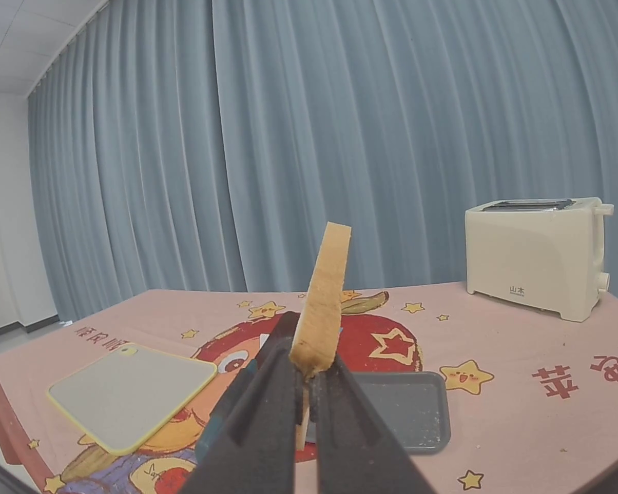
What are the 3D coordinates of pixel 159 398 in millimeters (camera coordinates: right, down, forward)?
(-196, 208, 308)

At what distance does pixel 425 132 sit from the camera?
0.880 metres

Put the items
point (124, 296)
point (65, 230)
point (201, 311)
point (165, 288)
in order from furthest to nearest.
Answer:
point (65, 230), point (124, 296), point (165, 288), point (201, 311)

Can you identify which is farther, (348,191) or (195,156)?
(195,156)

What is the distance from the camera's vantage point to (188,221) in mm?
1349

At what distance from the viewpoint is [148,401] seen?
11.87 inches

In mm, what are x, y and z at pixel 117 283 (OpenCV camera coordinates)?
(-1435, 313, 1763)

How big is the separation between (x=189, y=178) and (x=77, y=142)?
1.403m

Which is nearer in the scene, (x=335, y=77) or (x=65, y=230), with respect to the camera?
(x=335, y=77)

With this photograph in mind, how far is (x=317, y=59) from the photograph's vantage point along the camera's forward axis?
93.3 centimetres

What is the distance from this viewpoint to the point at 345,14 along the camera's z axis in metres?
0.842

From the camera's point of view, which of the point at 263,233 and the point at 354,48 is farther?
the point at 263,233

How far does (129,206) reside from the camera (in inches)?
59.53

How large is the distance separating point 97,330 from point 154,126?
48.38 inches

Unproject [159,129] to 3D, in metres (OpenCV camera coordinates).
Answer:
(-0.842, -0.635, 1.273)

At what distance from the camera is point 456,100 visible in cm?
79.9

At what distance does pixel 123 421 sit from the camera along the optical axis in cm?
26.1

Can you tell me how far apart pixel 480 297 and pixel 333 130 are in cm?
81.4

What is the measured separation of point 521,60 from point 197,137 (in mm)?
1479

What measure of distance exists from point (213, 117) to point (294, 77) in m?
0.441

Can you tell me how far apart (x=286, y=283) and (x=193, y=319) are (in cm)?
66.3

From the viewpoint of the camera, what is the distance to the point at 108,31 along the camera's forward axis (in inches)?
51.34

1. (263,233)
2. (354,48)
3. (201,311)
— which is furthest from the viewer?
(263,233)
